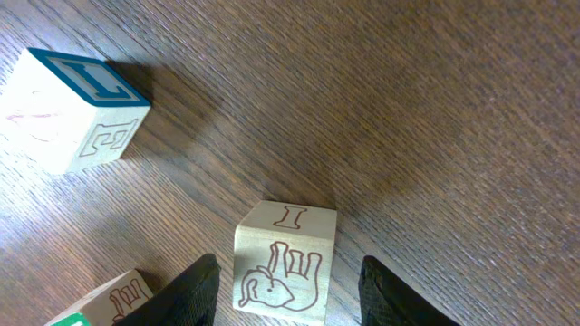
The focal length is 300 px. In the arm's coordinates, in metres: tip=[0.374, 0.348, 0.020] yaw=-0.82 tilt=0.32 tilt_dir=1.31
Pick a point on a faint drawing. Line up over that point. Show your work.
Faint drawing: at (266, 281)
Spot straight below the gripper: (286, 270)
Gap right in the picture ~ -0.005 m
Gap up in the picture ~ -0.001 m
Picture right, in the arm's axes = (cos(yaw), sin(yaw)) = (cos(-0.82), sin(-0.82)) = (0.682, -0.731)
Picture up, in the arm's axes = (-sin(yaw), cos(yaw)) = (0.731, 0.682)
Move = gap right * picture right + gap up * picture up = -0.005 * (0.682, -0.731) + (-0.001) * (0.731, 0.682) = (-0.004, 0.003) m
Target = tip + move = (0.374, 0.348) + (-0.004, 0.003) = (0.370, 0.351) m
Length of the move = sqrt((-0.004)**2 + 0.003**2) = 0.005 m
Lined up to begin with (within 0.02 m)? 0.005 < 0.02, so yes
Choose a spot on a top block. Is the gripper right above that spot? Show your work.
Top block: at (73, 110)
Spot straight below the gripper: (286, 270)
Gap right in the picture ~ -0.069 m
Gap up in the picture ~ 0.051 m
Picture right, in the arm's axes = (cos(yaw), sin(yaw)) = (cos(-0.82), sin(-0.82)) = (0.682, -0.731)
Picture up, in the arm's axes = (-sin(yaw), cos(yaw)) = (0.731, 0.682)
Move = gap right * picture right + gap up * picture up = -0.069 * (0.682, -0.731) + 0.051 * (0.731, 0.682) = (-0.010, 0.085) m
Target = tip + move = (0.374, 0.348) + (-0.010, 0.085) = (0.364, 0.433) m
Length of the move = sqrt((-0.010)**2 + 0.085**2) = 0.086 m
Lined up (within 0.02 m)? 0.086 >= 0.02, so no
